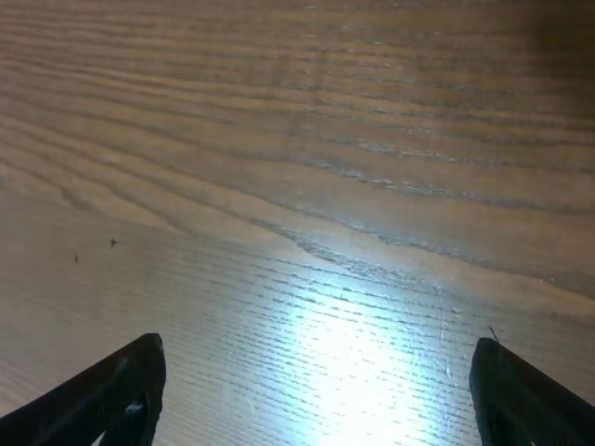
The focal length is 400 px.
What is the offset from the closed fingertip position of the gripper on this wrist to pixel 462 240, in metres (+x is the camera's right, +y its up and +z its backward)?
(0.073, 0.026, -0.089)

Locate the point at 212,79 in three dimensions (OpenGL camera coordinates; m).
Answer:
(-0.046, 0.079, -0.224)

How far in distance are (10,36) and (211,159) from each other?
0.18 m

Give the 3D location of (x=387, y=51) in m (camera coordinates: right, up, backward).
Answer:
(0.042, 0.080, -0.185)

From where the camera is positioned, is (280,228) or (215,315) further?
(215,315)

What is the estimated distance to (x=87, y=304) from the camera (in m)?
0.29

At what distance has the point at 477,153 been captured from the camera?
17.6cm

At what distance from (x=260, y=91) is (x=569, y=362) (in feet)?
0.65

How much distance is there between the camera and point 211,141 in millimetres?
230

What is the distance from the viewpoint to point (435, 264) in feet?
0.63

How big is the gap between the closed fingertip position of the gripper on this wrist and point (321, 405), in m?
0.15

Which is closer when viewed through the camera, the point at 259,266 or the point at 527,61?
the point at 527,61

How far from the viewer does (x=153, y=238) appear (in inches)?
10.17

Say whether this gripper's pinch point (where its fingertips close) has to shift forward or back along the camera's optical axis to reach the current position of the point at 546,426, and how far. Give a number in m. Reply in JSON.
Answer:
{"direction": "back", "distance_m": 0.031}

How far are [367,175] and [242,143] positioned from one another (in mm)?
72

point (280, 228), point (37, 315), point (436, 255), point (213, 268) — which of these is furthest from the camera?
point (37, 315)

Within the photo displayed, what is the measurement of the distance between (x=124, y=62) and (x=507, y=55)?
211 mm

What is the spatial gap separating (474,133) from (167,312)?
0.683ft

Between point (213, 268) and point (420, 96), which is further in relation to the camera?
point (213, 268)

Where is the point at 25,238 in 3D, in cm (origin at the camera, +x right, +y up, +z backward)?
(-20.2, -1.1, -30.7)

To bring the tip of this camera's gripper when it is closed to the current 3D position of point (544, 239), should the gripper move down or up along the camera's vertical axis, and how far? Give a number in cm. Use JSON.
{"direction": "up", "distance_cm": 2.7}

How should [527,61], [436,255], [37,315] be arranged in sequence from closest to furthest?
[527,61] < [436,255] < [37,315]

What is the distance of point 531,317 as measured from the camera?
0.18m

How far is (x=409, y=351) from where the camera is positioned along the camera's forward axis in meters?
0.20

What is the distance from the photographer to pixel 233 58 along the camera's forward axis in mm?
217

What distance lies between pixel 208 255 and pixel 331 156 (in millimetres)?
97

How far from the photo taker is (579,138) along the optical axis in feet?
0.52
